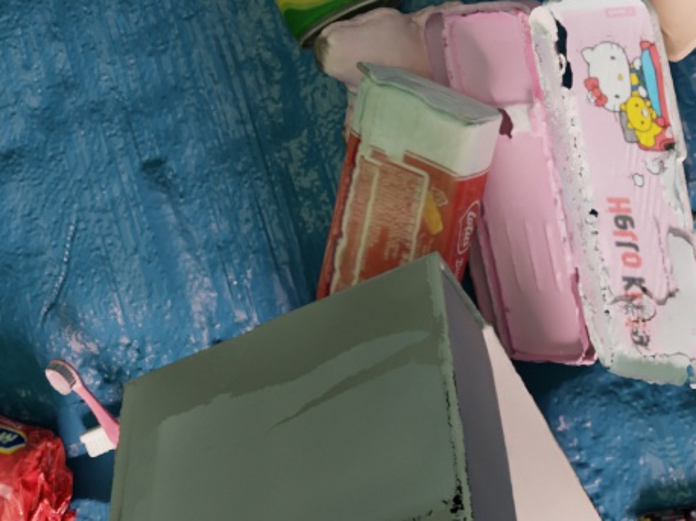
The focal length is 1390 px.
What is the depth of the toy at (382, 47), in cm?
77.9
